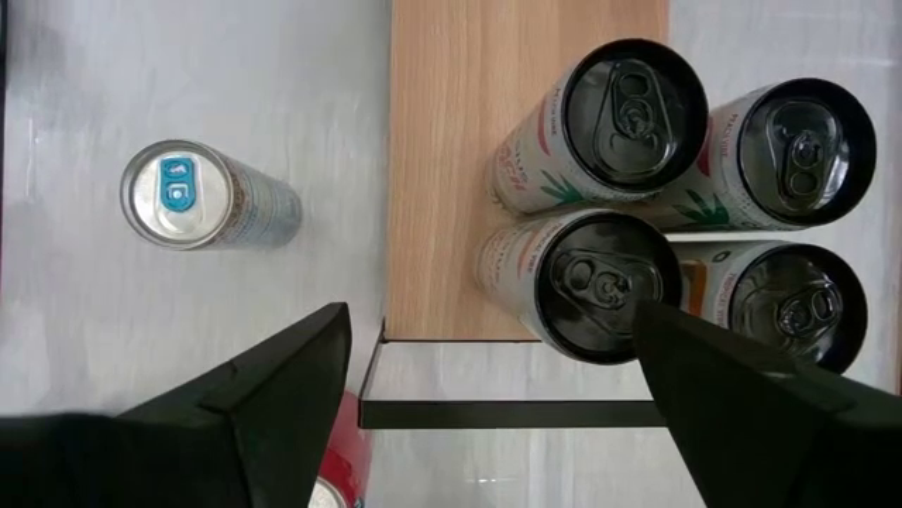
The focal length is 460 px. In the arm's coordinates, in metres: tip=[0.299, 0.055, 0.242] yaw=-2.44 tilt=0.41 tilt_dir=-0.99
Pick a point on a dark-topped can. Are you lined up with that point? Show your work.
Dark-topped can: at (571, 267)
Going straight down, the gripper lands at: (451, 293)
Offset right in the picture ≈ 0.034 m
Offset up in the picture ≈ 0.016 m
Picture right, in the arm's axes = (cos(yaw), sin(yaw)) = (cos(-2.44), sin(-2.44)) = (-0.764, -0.645)
Picture up, in the arm's axes = (-sin(yaw), cos(yaw)) = (0.645, -0.764)
Move = offset right × picture right + offset up × picture up = 0.034 × (-0.764, -0.645) + 0.016 × (0.645, -0.764) = (-0.016, -0.034) m
Target = tip + move = (0.299, 0.055) + (-0.016, -0.034) = (0.283, 0.021) m
Distance to move = √((-0.016)² + (-0.034)²) = 0.038 m
Lined up (within 0.02 m)? 0.038 ≥ 0.02, so no
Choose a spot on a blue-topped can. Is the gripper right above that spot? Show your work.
Blue-topped can: at (202, 203)
Going straight down, the gripper lands at: (451, 293)
Offset right in the picture ≈ -0.121 m
Offset up in the picture ≈ 0.046 m
Picture right, in the arm's axes = (cos(yaw), sin(yaw)) = (cos(-2.44), sin(-2.44)) = (-0.764, -0.645)
Picture up, in the arm's axes = (-sin(yaw), cos(yaw)) = (0.645, -0.764)
Move = offset right × picture right + offset up × picture up = -0.121 × (-0.764, -0.645) + 0.046 × (0.645, -0.764) = (0.122, 0.043) m
Target = tip + move = (0.299, 0.055) + (0.122, 0.043) = (0.421, 0.098) m
Distance to move = √(0.122² + 0.043²) = 0.129 m
Lined up (within 0.02 m)? 0.129 ≥ 0.02, so no
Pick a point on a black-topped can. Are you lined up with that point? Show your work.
Black-topped can: at (781, 175)
Going straight down, the gripper lands at: (451, 293)
Offset right in the picture ≈ 0.114 m
Offset up in the picture ≈ 0.049 m
Picture right, in the arm's axes = (cos(yaw), sin(yaw)) = (cos(-2.44), sin(-2.44)) = (-0.764, -0.645)
Picture up, in the arm's axes = (-sin(yaw), cos(yaw)) = (0.645, -0.764)
Move = offset right × picture right + offset up × picture up = 0.114 × (-0.764, -0.645) + 0.049 × (0.645, -0.764) = (-0.055, -0.111) m
Target = tip + move = (0.299, 0.055) + (-0.055, -0.111) = (0.244, -0.056) m
Distance to move = √((-0.055)² + (-0.111)²) = 0.124 m
Lined up (within 0.02 m)? 0.124 ≥ 0.02, so no
